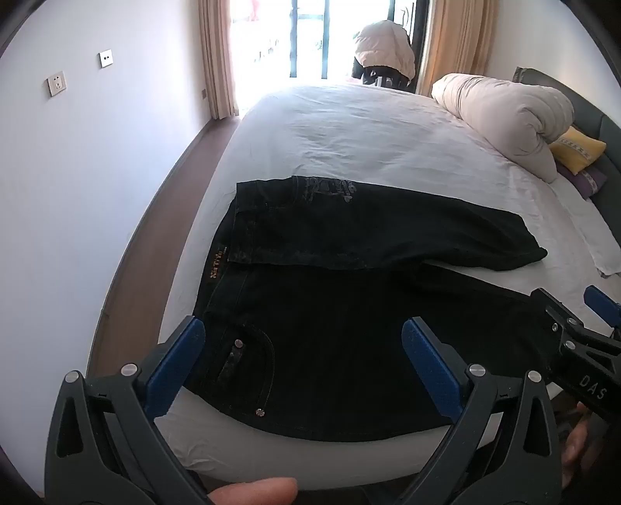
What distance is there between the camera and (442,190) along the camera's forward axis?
1.869ft

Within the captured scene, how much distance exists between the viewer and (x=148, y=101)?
3.510 feet

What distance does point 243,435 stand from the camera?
0.764 feet

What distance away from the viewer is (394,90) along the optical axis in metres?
1.321

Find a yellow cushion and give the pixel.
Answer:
(578,149)

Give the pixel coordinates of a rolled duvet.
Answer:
(512, 113)

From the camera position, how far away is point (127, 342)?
2.800 feet

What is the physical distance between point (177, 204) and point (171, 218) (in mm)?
140

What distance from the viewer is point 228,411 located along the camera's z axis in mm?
239

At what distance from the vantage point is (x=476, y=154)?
2.565 feet

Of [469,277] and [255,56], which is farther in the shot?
[255,56]

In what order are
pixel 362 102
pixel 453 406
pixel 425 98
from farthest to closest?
pixel 425 98, pixel 362 102, pixel 453 406

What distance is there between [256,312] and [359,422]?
0.200 m

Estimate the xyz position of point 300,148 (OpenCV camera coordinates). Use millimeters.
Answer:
(-20, -309, 652)

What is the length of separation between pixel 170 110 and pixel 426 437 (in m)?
2.149

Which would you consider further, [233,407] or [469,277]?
[469,277]

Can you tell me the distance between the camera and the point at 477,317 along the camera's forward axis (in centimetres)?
32.2

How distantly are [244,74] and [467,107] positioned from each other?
2.371m

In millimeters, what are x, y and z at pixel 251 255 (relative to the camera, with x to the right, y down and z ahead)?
(-89, 0, 375)

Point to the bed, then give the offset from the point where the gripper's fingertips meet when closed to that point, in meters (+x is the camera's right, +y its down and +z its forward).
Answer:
(349, 128), offset (0.152, -0.489, 0.642)
